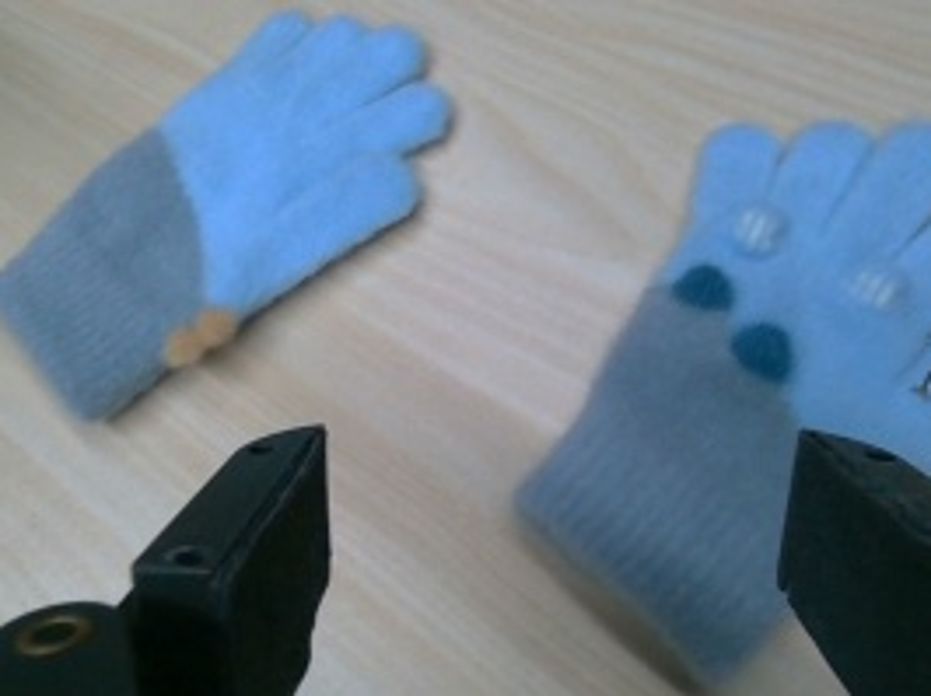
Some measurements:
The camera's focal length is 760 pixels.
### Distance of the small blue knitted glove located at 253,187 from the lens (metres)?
0.202

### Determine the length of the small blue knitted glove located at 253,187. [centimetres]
13.3

